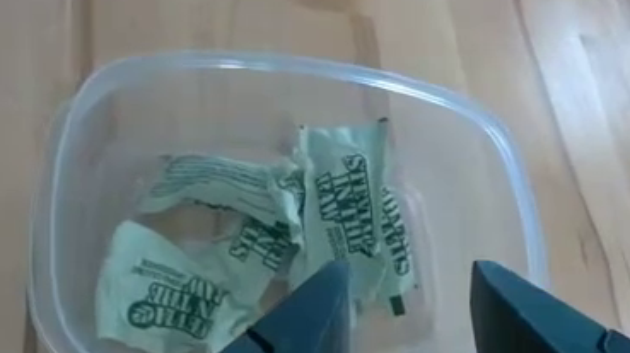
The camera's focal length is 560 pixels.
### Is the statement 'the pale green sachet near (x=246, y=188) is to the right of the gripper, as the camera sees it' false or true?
false

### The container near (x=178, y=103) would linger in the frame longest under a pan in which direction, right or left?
left

